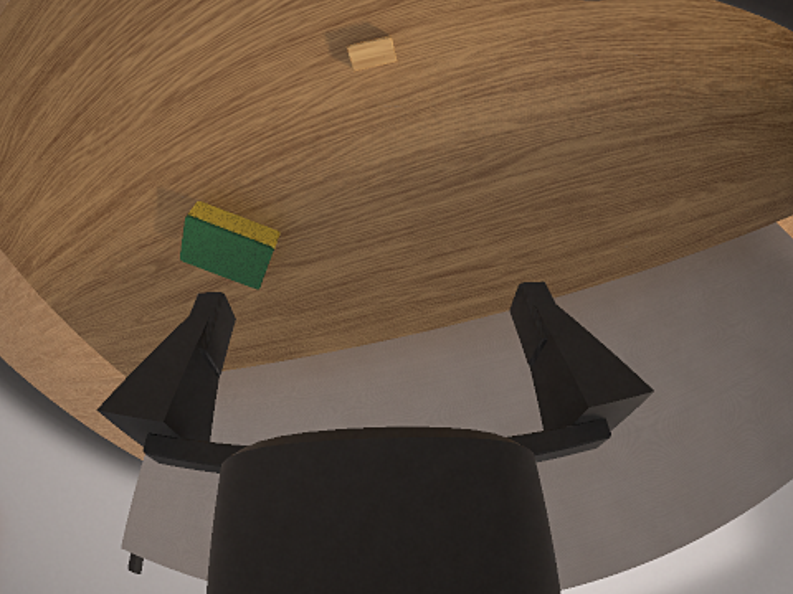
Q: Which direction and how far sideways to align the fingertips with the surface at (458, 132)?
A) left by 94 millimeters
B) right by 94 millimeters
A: B) right by 94 millimeters
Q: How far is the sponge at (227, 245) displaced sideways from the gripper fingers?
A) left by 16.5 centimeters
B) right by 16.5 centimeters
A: A) left by 16.5 centimeters
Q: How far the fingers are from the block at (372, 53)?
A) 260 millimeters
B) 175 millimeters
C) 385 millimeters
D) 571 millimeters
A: A) 260 millimeters
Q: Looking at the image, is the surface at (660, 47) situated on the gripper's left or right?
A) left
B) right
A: B) right
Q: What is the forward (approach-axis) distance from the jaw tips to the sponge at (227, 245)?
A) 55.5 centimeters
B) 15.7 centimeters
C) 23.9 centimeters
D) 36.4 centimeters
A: C) 23.9 centimeters
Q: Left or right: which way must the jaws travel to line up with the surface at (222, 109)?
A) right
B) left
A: B) left
